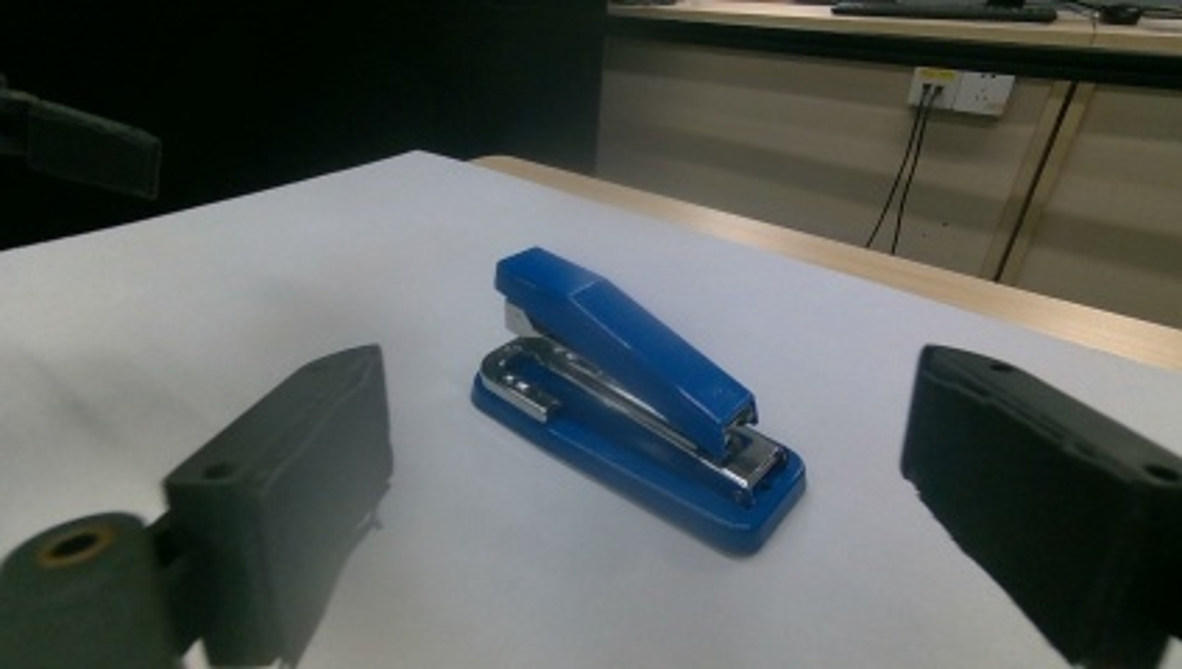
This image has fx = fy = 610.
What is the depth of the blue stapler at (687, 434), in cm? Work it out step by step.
Real size ≈ 12.9 cm
Opposite edges: (508, 322), (794, 501)
Apparent size = √((794 − 508)² + (501 − 322)²) = 337 px
Depth = focal length × real size / apparent size = 610 × 12.9 / 337 = 23.4 cm
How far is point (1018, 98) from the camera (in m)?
1.137
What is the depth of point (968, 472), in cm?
8.0
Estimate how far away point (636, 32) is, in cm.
146.7
